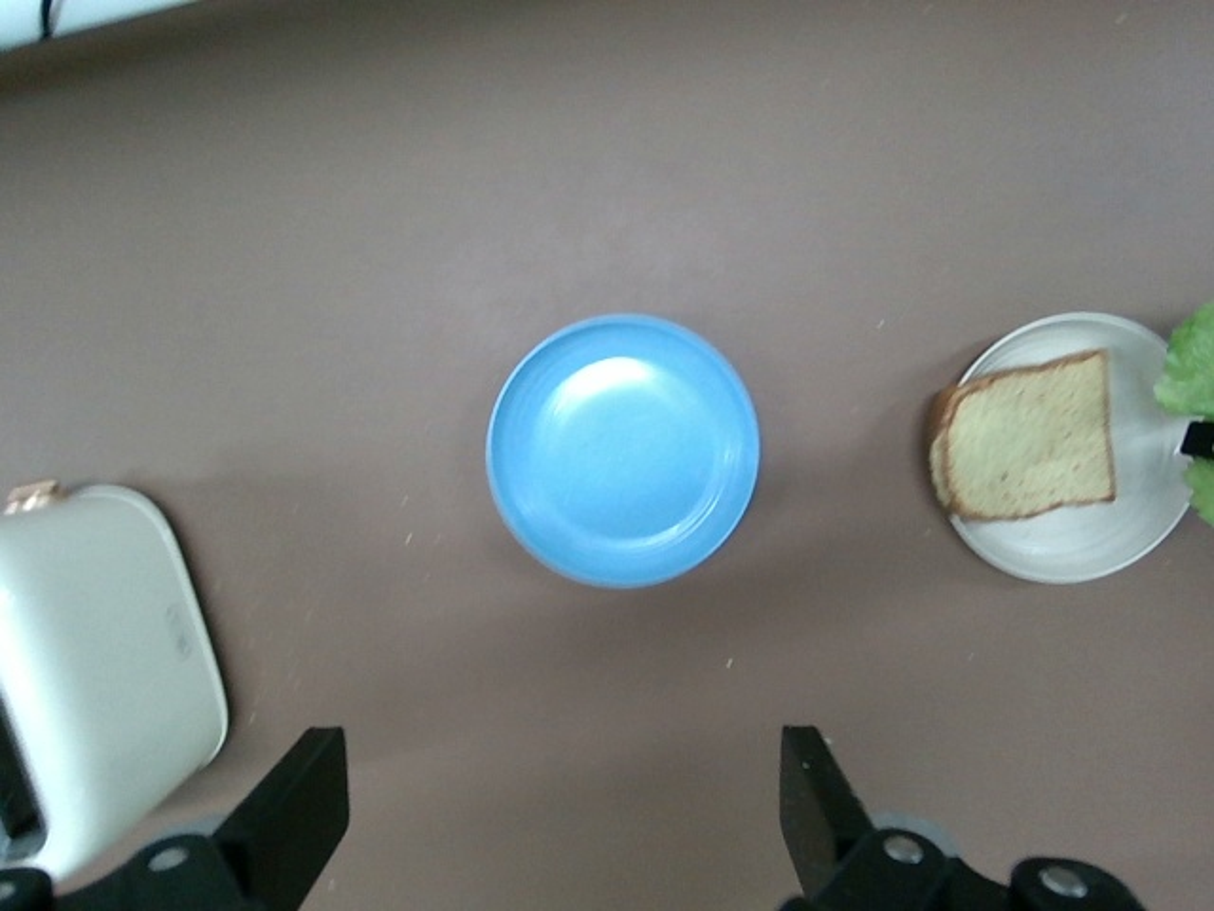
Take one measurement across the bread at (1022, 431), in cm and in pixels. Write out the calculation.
Actual size ≈ 10.8 cm
Opposite edges: (1010, 370), (1039, 513)
Apparent size = √((1039 − 1010)² + (513 − 370)²) = 146 px
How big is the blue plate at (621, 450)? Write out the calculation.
Actual size ≈ 20.0 cm
Opposite edges: (526, 548), (718, 356)
Apparent size = √((718 − 526)² + (548 − 356)²) = 272 px
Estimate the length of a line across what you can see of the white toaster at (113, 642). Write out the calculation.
Actual size ≈ 24.5 cm
Opposite edges: (113, 486), (113, 841)
Apparent size = 841 − 486 = 355 px
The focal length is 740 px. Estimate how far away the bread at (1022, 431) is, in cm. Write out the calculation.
Depth = focal length × actual size ÷ apparent size = 740 × 10.8 ÷ 146 = 54.7 cm
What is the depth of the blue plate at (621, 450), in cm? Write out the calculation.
Depth = focal length × actual size ÷ apparent size = 740 × 20.0 ÷ 272 = 54.4 cm
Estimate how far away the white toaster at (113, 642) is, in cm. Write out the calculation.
Depth = focal length × actual size ÷ apparent size = 740 × 24.5 ÷ 355 = 51.1 cm
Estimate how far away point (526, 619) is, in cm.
58.1
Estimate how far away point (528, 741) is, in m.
0.59
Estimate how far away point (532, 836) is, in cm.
60.3
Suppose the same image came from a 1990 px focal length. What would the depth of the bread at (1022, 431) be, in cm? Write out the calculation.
Depth = focal length × actual size ÷ apparent size = 1990 × 10.8 ÷ 146 = 147.2 cm
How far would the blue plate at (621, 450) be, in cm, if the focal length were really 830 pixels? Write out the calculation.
Depth = focal length × actual size ÷ apparent size = 830 × 20.0 ÷ 272 = 61.0 cm
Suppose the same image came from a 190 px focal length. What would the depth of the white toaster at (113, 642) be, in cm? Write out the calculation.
Depth = focal length × actual size ÷ apparent size = 190 × 24.5 ÷ 355 = 13.1 cm
